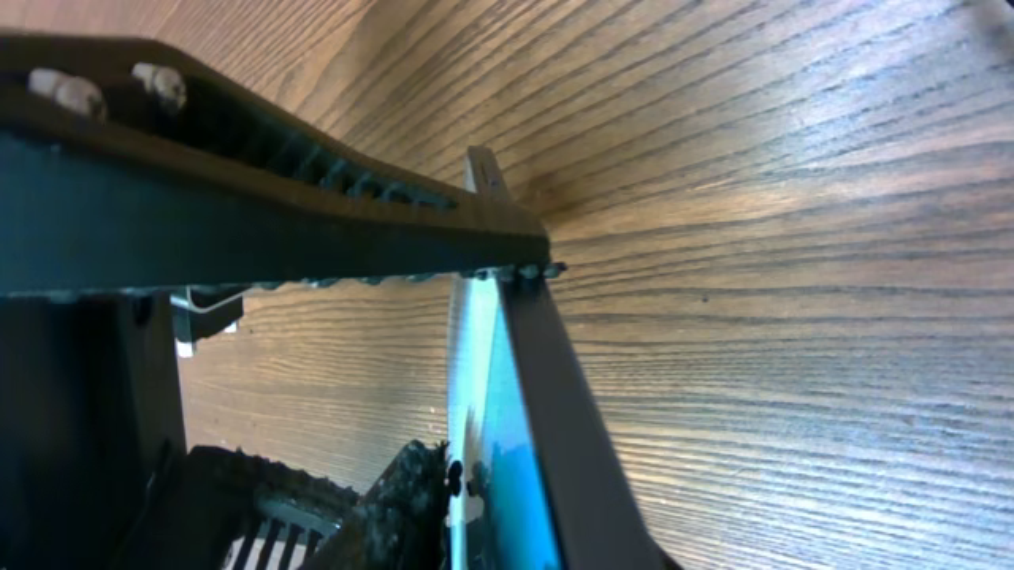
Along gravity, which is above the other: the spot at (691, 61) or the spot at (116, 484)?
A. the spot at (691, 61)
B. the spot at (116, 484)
B
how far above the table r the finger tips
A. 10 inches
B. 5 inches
B
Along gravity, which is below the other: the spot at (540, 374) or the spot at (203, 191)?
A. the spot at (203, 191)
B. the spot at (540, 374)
B
